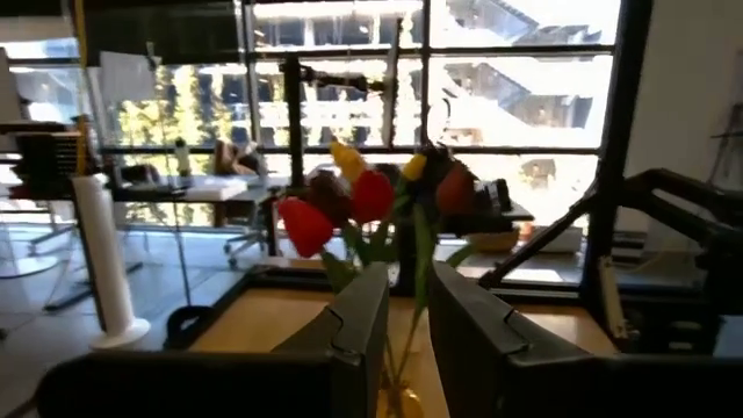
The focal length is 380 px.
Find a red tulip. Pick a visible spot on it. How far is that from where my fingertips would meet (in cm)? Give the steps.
Where the fingertips would meet: at (409, 278), depth ~ 11.0 cm
Red tulip: at (308, 225), depth ~ 26.7 cm
Ahead = object depth - fingertip depth = 26.7 - 11.0 = 15.7 cm
Right of the fingertips ~ -5.7 cm
Down from the fingertips ~ -1.0 cm
Straight-line distance = sqrt(ahead**2 + right**2 + down**2) = sqrt(15.7**2 + (-5.7)**2 + (-1.0)**2) = 16.7 cm
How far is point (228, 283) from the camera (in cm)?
275.0
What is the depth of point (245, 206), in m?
2.093
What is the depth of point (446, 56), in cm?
336.1
